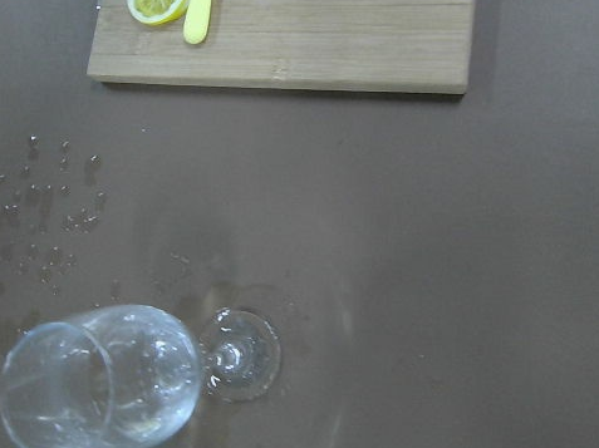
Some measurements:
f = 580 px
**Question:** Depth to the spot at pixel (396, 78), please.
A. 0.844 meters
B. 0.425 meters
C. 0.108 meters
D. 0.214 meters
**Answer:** B.

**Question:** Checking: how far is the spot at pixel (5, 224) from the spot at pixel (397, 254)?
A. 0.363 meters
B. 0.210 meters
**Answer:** A.

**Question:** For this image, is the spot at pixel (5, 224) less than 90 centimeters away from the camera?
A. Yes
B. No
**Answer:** A.

